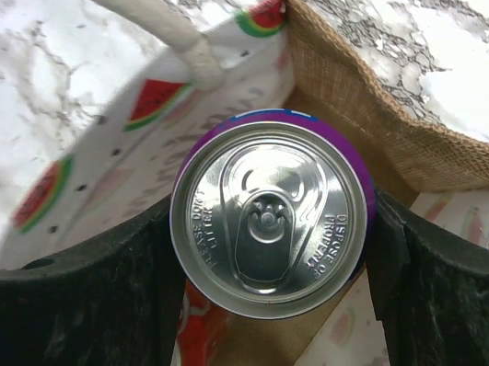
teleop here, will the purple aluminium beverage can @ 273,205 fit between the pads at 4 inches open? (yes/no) yes
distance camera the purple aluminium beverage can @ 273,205 3.9 inches
